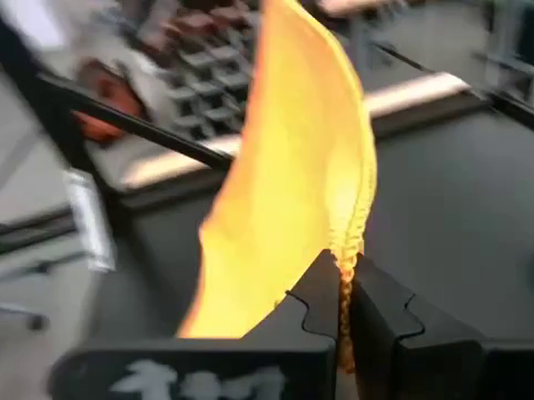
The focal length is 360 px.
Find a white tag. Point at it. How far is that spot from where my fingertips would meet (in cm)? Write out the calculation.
Where the fingertips would meet: pixel (338, 263), depth ~ 10.9 cm
White tag: pixel (92, 226), depth ~ 52.0 cm
Forward = object depth - fingertip depth = 52.0 - 10.9 = 41.1 cm
Right of the fingertips ~ -31.5 cm
Down from the fingertips ~ 1.7 cm
Total distance = sqrt(forward**2 + right**2 + down**2) = sqrt(41.1**2 + (-31.5)**2 + 1.7**2) = 51.8 cm
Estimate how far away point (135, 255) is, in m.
0.519
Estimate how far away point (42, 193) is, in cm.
221.1
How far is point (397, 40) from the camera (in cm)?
328.4
